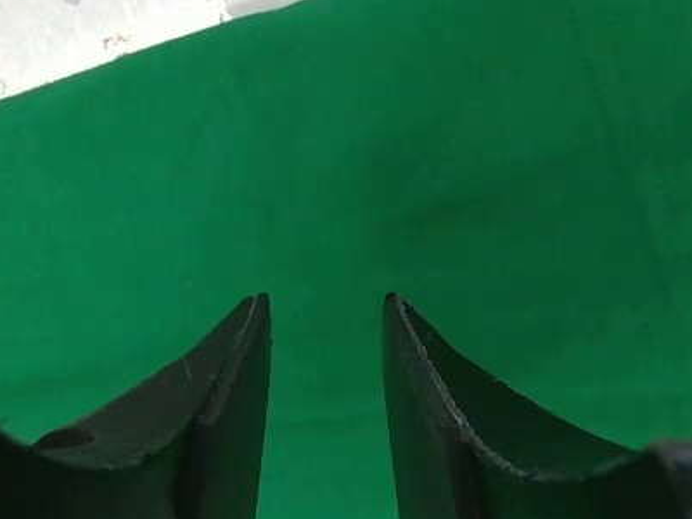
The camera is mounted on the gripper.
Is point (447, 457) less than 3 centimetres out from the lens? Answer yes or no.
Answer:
No.
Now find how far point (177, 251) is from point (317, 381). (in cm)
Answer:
approx 5.5 centimetres
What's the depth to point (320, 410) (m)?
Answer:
I'd say 0.204 metres.
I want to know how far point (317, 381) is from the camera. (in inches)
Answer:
Maybe 7.9 inches.
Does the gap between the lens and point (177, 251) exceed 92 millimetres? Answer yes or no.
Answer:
Yes.
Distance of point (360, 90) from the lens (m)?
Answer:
Depth: 0.165 metres.
